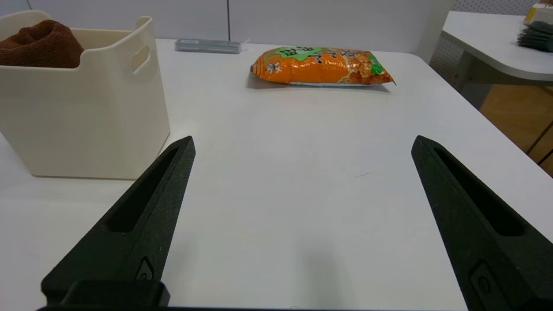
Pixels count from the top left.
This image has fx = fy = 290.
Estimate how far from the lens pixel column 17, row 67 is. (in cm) 19.2 centimeters.
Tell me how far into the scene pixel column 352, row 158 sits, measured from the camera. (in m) 0.311 meters.
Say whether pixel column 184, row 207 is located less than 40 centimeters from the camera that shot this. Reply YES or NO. YES.
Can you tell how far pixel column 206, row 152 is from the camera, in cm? 30.6 centimeters.
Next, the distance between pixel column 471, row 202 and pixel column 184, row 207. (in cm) 21.3 centimeters.
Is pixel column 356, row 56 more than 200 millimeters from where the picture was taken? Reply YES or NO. YES.
